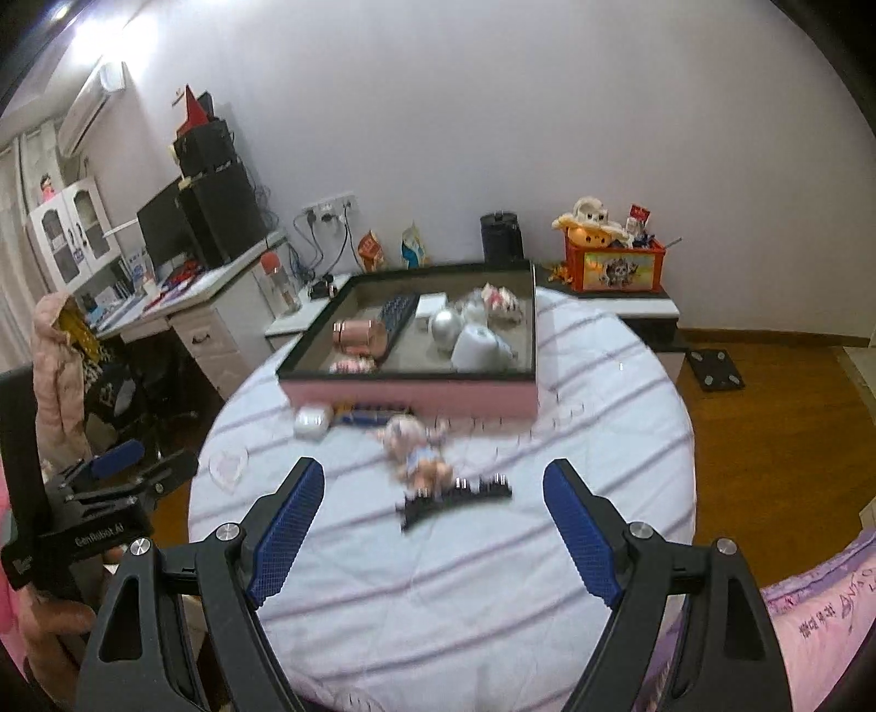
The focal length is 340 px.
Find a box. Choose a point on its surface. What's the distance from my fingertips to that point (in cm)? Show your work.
Where the fingertips would meet: at (434, 468), depth ≈ 12.9 cm
Box: at (421, 379), depth ≈ 30.6 cm
Ahead = object depth - fingertip depth = 30.6 - 12.9 = 17.7 cm
Right of the fingertips ≈ -1.0 cm
Down from the fingertips ≈ -3.3 cm
Straight-line distance = sqrt(ahead^2 + right^2 + down^2) = sqrt(17.7^2 + (-1.0)^2 + (-3.3)^2) = 18.0 cm
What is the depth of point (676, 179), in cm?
83.4
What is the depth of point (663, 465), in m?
0.230
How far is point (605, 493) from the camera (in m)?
0.230
